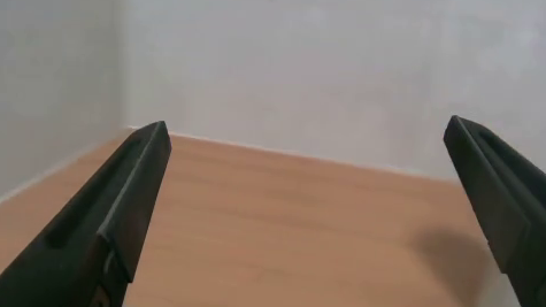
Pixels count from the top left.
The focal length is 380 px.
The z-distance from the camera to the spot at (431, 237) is 0.723 meters.
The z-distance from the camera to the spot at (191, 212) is 0.708 meters.
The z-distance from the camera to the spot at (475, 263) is 0.661 meters.
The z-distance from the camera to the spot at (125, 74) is 0.956 meters.
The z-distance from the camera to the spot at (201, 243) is 0.625 meters.
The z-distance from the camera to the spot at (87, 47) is 0.809 meters.
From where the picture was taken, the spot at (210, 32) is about 0.945 meters away.
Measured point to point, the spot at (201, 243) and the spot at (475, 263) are 0.485 meters apart.
